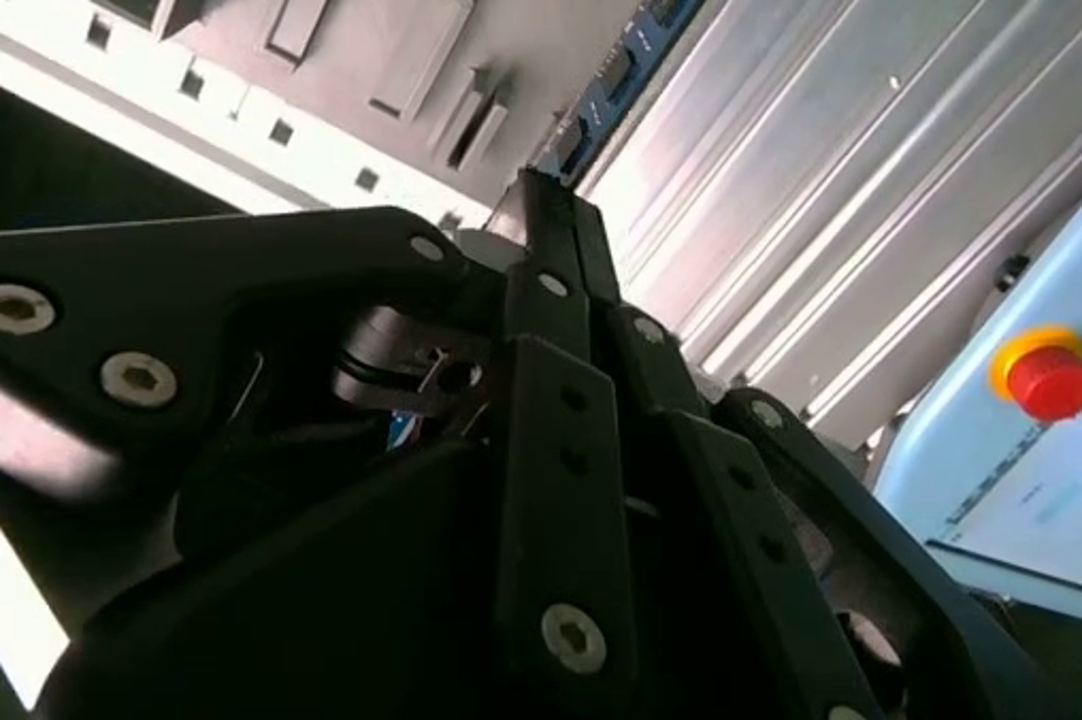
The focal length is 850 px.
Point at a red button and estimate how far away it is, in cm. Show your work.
Position in the image: (1053, 382)
Edge pixels: (1024, 356), (1080, 412)
Size in pixels = sqrt((1080 - 1024)^2 + (412 - 356)^2) = 79 px
Physical size ≈ 2.9 cm
Depth = focal length * physical size / size in pixels = 850 * 2.9 / 79 = 31.2 cm
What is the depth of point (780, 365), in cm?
39.4
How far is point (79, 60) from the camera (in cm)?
33.7
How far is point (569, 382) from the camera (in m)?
0.099
